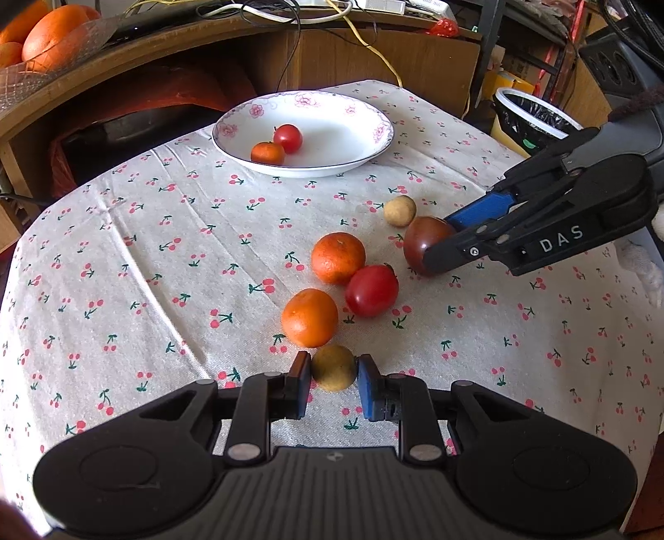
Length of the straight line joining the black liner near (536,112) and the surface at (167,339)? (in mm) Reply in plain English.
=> Measured point to point, the black liner near (536,112) and the surface at (167,339) are 877 mm apart.
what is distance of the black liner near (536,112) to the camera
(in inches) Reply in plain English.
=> Measured from the camera, the black liner near (536,112) is 22.3 in away.
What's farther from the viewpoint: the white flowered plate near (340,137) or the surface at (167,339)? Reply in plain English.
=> Comparing how far the white flowered plate near (340,137) and the surface at (167,339) are from the camera, the farther is the white flowered plate near (340,137).
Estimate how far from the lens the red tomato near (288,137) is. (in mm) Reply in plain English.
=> Seen from the camera, the red tomato near (288,137) lies at a depth of 262 mm.
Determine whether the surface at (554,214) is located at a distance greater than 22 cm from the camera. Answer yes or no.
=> No
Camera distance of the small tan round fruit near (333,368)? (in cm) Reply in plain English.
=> The range from the camera to the small tan round fruit near (333,368) is 13.8 cm.
